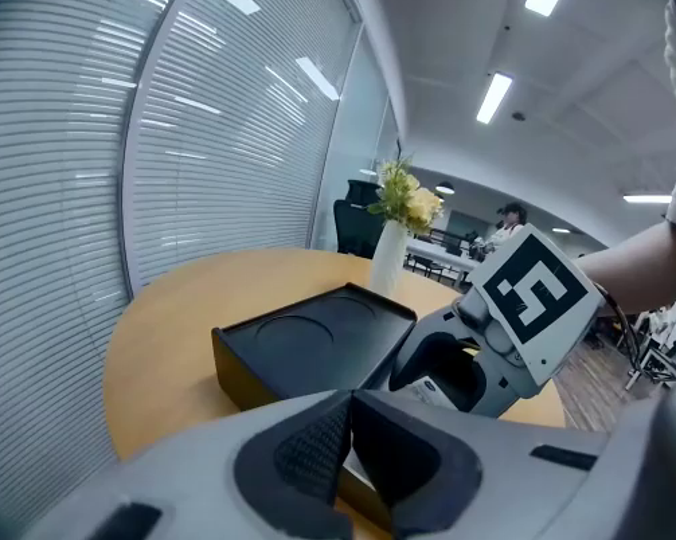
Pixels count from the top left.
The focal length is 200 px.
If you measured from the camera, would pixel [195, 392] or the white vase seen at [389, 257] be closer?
pixel [195, 392]

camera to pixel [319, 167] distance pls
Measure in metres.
approximately 1.285 metres

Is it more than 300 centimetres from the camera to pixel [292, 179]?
no

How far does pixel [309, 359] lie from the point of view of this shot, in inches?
approximately 7.2 inches

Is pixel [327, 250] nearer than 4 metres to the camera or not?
yes

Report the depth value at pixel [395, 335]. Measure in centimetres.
approximately 25.5 centimetres

